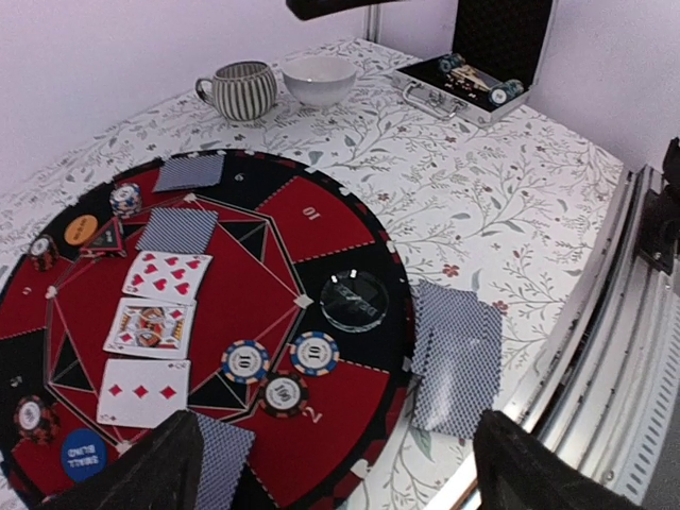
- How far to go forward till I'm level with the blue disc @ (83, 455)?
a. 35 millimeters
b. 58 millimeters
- b
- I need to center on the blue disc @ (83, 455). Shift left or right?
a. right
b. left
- b
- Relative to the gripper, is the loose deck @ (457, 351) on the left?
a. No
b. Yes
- a
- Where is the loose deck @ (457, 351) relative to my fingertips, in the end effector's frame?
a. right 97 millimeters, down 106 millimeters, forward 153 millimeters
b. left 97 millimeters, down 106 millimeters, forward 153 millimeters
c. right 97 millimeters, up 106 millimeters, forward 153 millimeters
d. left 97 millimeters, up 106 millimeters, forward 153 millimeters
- a
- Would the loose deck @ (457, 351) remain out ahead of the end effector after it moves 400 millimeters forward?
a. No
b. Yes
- a
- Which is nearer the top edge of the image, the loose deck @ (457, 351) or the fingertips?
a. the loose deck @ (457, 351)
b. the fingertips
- a
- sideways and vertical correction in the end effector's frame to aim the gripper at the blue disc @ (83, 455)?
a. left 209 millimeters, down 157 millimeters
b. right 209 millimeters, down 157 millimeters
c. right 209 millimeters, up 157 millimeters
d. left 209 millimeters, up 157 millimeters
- a
